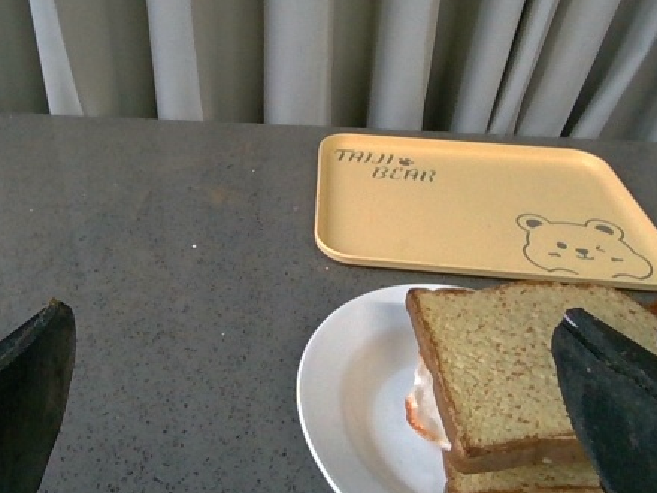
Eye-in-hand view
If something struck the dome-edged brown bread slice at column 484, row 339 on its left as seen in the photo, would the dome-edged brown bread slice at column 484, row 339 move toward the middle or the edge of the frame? The edge
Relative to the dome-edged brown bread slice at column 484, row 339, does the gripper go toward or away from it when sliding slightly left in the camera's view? Away from
